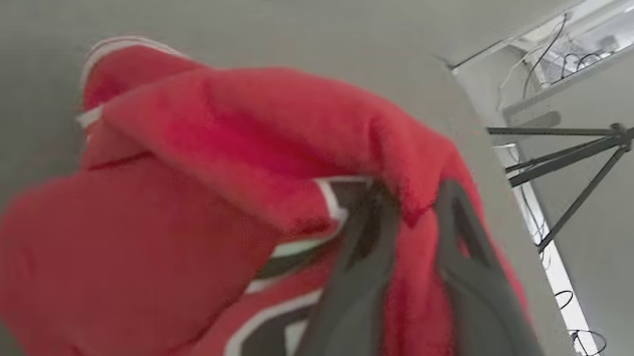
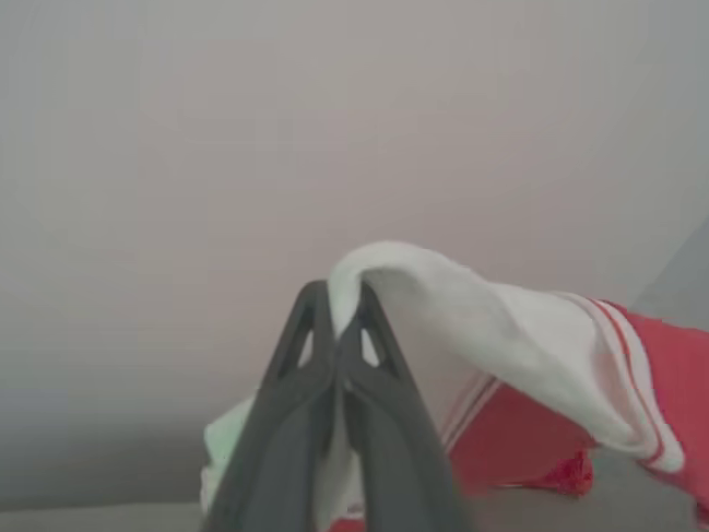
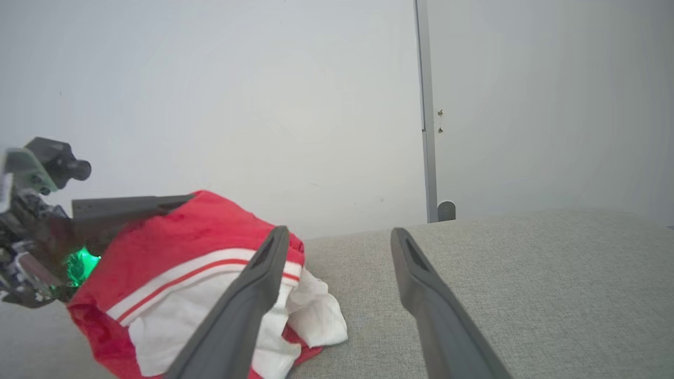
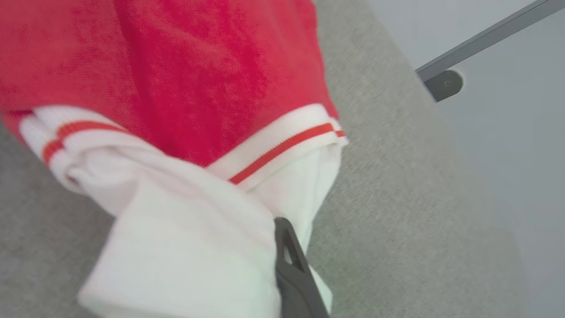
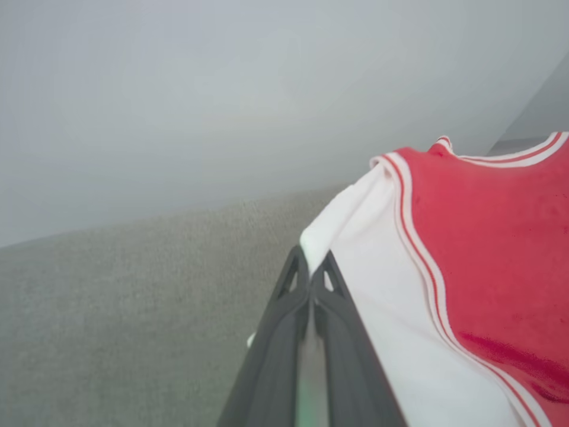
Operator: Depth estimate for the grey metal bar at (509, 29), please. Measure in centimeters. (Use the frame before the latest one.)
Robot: 41.3 cm
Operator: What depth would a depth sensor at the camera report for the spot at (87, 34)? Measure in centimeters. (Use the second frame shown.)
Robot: 29.3 cm
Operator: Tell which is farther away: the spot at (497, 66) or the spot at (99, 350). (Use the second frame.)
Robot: the spot at (99, 350)
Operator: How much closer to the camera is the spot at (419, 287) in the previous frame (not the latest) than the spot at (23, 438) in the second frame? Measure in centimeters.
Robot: 27.6 cm
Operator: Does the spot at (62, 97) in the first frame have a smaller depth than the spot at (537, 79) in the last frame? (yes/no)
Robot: yes
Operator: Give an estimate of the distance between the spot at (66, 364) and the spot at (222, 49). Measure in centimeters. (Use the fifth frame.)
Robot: 31.5 cm
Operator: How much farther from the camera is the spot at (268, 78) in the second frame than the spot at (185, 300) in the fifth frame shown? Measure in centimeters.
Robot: 12.7 cm
